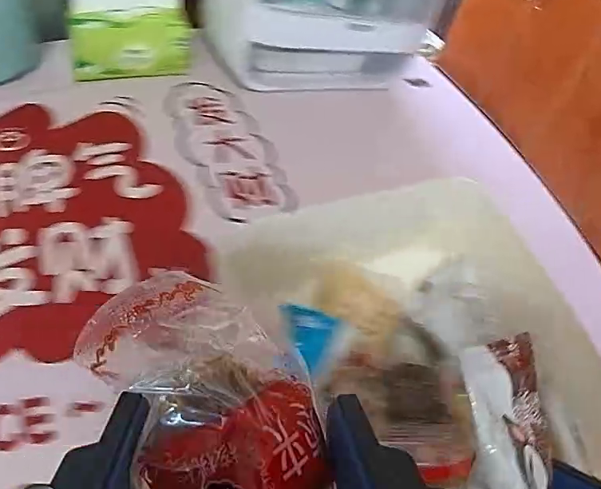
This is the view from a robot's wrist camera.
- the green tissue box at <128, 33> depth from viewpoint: 462 mm
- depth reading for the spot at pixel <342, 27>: 488 mm
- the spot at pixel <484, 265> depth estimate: 402 mm
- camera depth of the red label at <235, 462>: 90 mm
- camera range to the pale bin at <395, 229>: 391 mm
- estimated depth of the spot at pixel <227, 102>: 515 mm
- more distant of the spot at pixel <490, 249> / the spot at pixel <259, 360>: the spot at pixel <490, 249>
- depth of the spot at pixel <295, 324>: 278 mm
